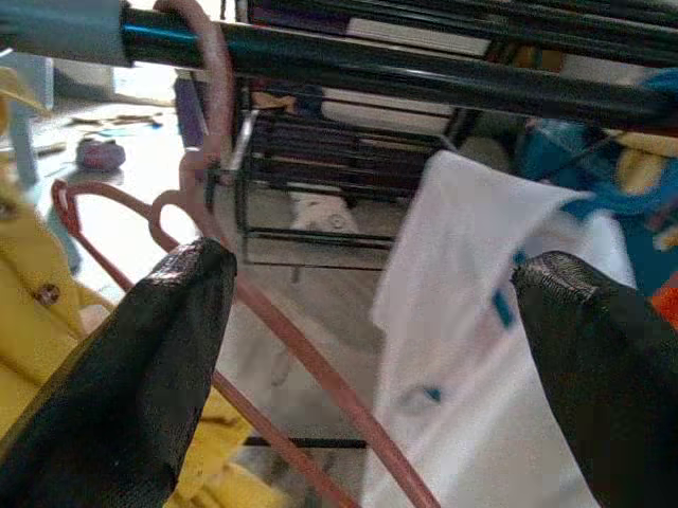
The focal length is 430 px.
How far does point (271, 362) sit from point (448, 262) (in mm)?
781

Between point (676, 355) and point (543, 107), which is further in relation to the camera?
point (543, 107)

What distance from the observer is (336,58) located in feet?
0.512

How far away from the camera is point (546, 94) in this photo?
0.556ft

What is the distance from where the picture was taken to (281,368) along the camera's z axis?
1.013m

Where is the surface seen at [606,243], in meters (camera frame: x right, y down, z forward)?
(0.124, -0.003, 0.197)

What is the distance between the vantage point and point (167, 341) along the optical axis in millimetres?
66

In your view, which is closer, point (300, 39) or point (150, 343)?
point (150, 343)

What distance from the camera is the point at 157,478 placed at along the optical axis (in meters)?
0.067

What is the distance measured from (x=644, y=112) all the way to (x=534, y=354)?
0.467ft

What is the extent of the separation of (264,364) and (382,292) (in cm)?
65.1

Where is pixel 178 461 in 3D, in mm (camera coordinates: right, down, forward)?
(-28, 37, 75)

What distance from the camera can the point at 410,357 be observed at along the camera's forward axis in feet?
1.229

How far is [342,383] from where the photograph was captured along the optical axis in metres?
0.159

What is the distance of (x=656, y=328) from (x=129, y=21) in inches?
6.40

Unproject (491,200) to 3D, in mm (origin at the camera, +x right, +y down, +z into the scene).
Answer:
(103, -33, 289)

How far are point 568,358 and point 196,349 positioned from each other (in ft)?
0.227

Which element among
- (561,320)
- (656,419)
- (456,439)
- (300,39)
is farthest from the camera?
(456,439)

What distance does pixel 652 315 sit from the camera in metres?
0.069

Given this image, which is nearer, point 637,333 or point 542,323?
point 637,333

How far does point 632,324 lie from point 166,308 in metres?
0.074

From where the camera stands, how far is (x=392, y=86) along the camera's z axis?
0.163m

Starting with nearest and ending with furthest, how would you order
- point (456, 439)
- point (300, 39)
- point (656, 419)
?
point (656, 419) < point (300, 39) < point (456, 439)
